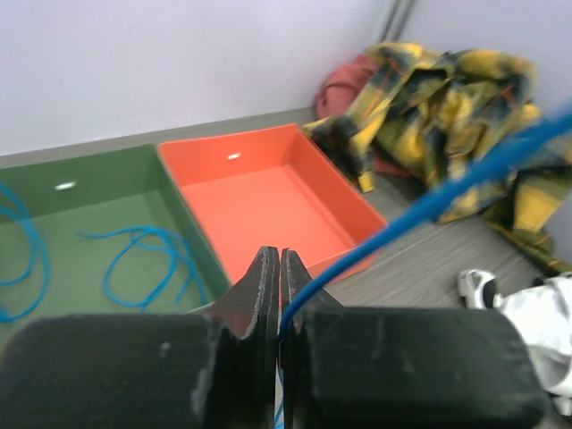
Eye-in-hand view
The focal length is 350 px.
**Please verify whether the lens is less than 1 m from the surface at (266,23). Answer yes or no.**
yes

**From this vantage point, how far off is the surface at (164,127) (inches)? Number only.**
19.6

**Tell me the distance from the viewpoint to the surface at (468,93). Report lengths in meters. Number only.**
0.428

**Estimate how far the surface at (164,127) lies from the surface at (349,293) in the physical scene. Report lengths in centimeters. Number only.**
34.3

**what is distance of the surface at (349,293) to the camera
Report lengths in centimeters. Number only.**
37.1

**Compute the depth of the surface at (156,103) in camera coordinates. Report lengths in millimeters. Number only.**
468

